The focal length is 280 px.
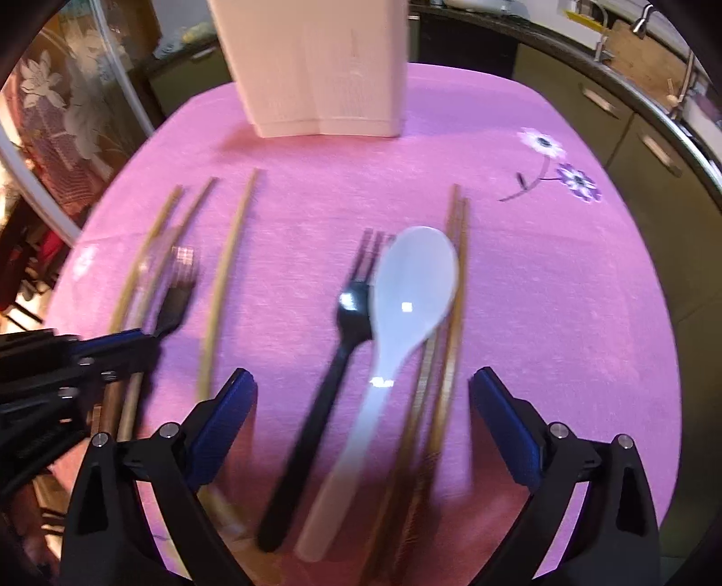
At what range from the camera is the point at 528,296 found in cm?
13.0

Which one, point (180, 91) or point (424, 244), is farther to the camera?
point (180, 91)

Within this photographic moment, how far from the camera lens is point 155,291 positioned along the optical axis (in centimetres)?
14.8

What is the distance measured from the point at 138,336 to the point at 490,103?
38.2cm

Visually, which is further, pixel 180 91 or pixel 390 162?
pixel 180 91

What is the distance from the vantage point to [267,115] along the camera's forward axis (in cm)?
19.1

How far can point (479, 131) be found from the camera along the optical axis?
7.96 inches

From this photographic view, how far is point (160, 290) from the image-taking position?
14.9 centimetres

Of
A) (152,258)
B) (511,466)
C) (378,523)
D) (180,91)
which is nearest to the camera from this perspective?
(511,466)

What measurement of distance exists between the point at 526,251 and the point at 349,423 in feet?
0.447

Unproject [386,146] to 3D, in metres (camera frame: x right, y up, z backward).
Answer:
(0.022, 0.117, -0.192)

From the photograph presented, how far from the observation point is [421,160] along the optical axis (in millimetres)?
182

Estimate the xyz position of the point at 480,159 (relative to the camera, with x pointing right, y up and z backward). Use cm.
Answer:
(9.4, 10.7, -18.2)

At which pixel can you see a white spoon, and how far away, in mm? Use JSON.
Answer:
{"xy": [406, 288], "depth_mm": 123}

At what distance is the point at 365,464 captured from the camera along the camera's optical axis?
10.2 centimetres

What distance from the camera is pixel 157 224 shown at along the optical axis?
0.175m

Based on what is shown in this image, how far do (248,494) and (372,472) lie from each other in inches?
2.31

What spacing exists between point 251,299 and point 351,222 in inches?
2.82
